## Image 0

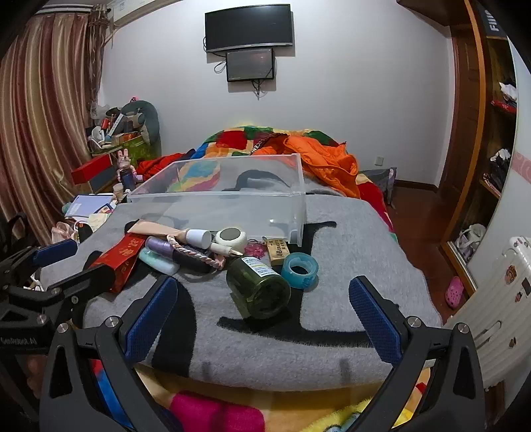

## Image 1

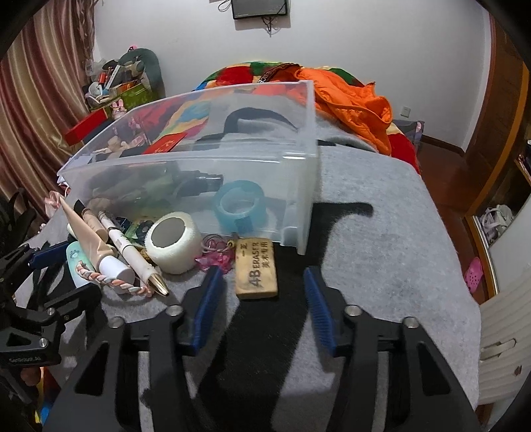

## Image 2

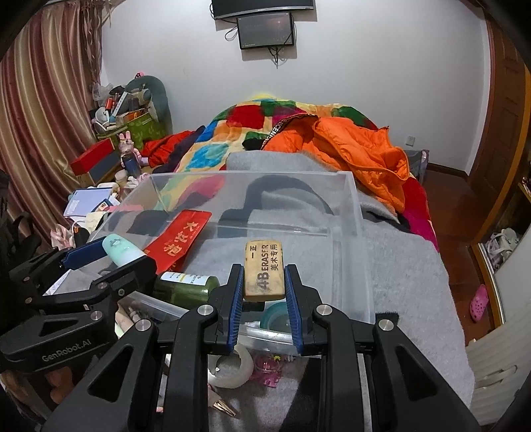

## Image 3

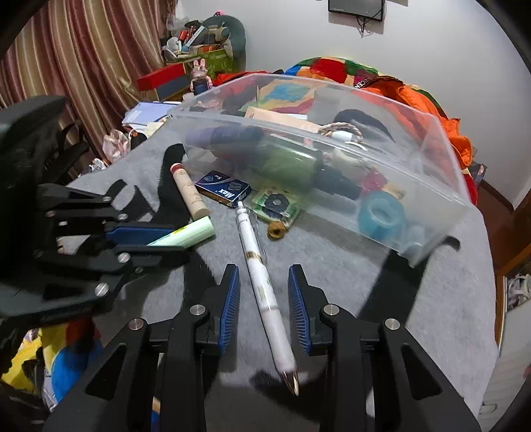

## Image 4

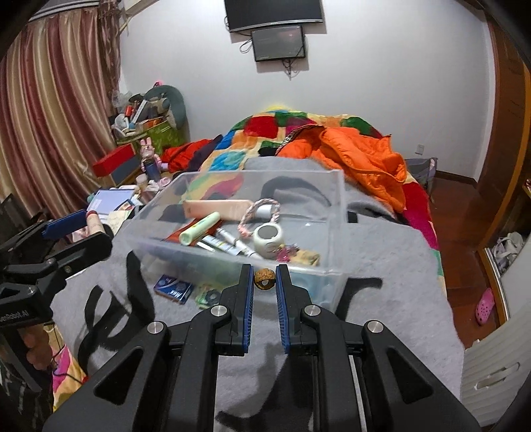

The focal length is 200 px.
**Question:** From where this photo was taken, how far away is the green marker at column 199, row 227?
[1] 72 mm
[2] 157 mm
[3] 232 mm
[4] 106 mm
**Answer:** 3

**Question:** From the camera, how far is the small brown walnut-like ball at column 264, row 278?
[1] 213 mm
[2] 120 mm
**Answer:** 2

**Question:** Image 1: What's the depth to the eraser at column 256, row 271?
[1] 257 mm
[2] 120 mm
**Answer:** 2

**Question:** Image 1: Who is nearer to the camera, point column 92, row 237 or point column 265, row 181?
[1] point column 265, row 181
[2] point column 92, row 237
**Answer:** 1

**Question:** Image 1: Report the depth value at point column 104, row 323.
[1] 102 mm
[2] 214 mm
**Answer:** 1

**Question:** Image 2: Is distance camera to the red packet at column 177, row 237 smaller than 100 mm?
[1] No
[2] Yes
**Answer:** 1

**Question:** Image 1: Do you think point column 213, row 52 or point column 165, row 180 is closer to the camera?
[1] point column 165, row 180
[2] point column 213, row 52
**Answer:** 1

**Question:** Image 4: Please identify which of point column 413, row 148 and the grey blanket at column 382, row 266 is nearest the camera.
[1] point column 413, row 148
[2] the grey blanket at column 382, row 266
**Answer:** 2

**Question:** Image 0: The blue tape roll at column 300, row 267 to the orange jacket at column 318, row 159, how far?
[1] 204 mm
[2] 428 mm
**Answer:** 2

